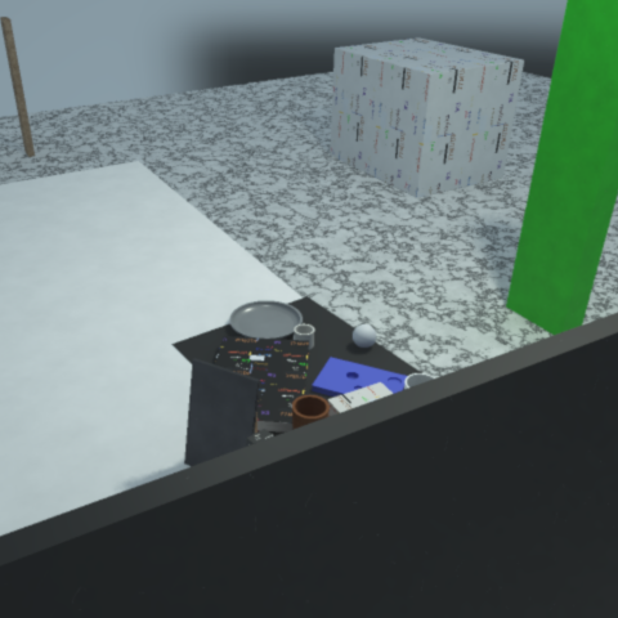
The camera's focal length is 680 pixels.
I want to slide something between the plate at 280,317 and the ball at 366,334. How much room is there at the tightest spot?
10 cm

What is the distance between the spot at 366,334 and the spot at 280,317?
18 cm

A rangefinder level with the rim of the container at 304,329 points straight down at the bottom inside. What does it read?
3 cm

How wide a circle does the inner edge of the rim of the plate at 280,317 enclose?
13 cm

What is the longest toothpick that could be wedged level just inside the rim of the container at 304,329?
3 cm

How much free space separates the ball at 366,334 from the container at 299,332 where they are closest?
7 cm

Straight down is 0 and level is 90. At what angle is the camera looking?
59 deg

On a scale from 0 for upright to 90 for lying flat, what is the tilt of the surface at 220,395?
13 deg

